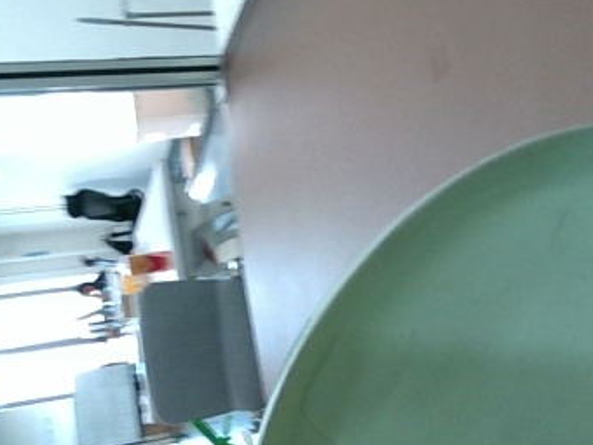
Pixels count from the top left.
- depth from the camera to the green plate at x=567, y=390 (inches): 7.2
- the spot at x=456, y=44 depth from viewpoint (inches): 17.3
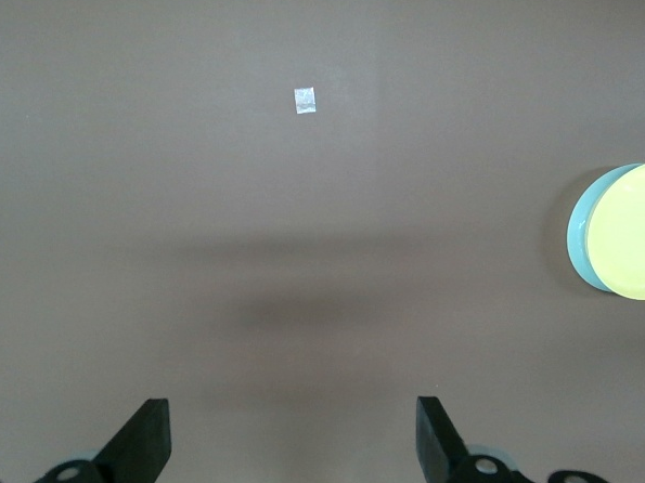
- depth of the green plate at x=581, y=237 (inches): 22.2
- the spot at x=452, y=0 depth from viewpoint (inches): 19.9
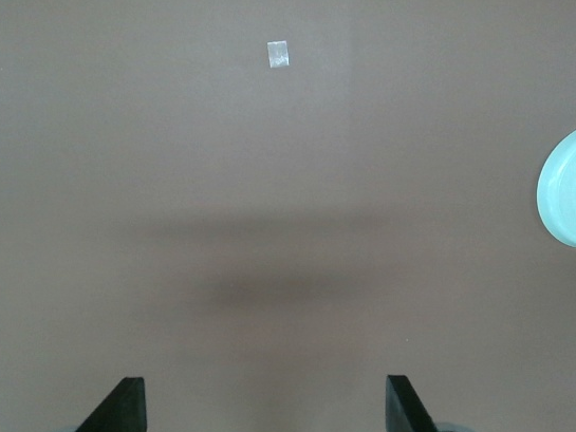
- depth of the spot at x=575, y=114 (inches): 21.3
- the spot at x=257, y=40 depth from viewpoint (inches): 20.2
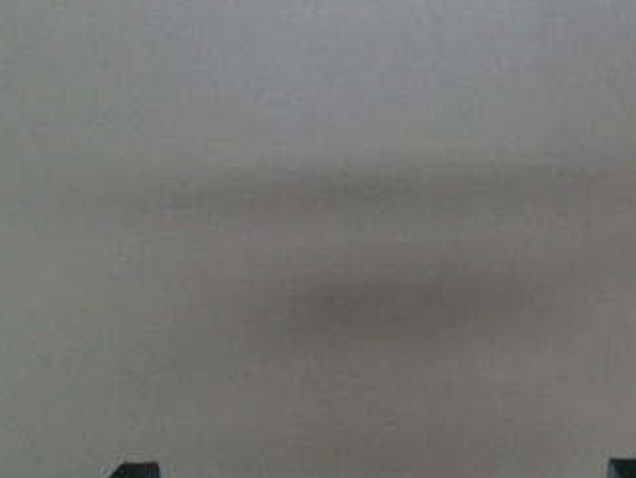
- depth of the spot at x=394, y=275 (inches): 22.9
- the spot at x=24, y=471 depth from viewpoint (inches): 26.2
